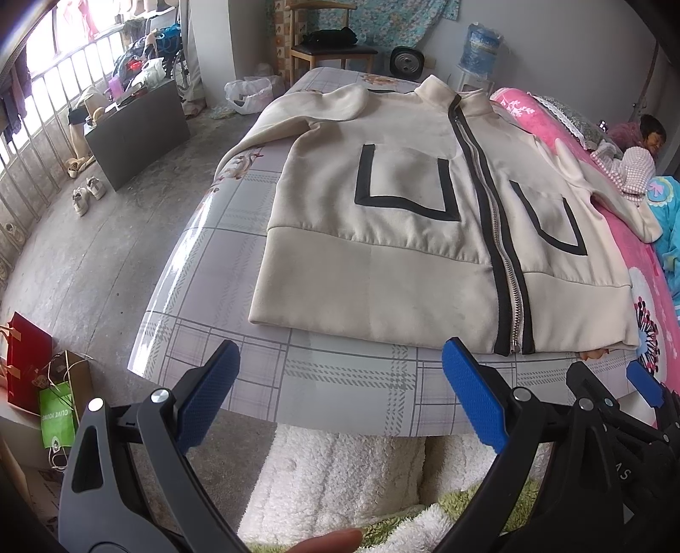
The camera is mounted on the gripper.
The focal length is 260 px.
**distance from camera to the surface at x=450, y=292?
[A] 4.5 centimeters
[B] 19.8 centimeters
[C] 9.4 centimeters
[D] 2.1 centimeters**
B

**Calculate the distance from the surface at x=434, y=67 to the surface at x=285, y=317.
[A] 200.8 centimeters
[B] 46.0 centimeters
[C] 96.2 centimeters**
A

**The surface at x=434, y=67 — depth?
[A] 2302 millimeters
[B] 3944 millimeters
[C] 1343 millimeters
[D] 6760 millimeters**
C

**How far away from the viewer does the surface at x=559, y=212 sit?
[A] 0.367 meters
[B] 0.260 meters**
B

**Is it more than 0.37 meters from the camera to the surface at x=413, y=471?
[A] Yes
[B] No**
B

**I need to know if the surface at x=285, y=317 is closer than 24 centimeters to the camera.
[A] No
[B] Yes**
B

